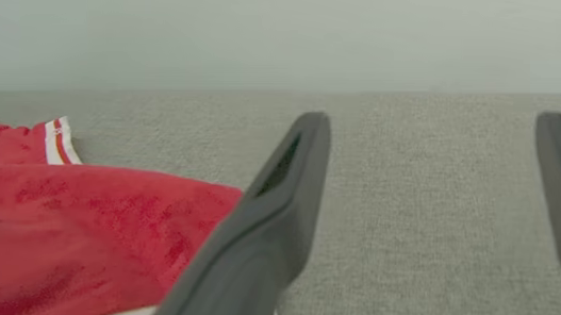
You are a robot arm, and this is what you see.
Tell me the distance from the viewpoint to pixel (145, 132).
approx. 38.4 centimeters
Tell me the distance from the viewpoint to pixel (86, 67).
approx. 67.3 centimeters
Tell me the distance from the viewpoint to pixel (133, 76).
approx. 66.1 centimeters
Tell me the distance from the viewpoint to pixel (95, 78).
approx. 67.8 centimeters
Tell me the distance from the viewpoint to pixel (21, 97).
approx. 47.7 centimeters
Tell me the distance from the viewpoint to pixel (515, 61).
approx. 52.5 centimeters
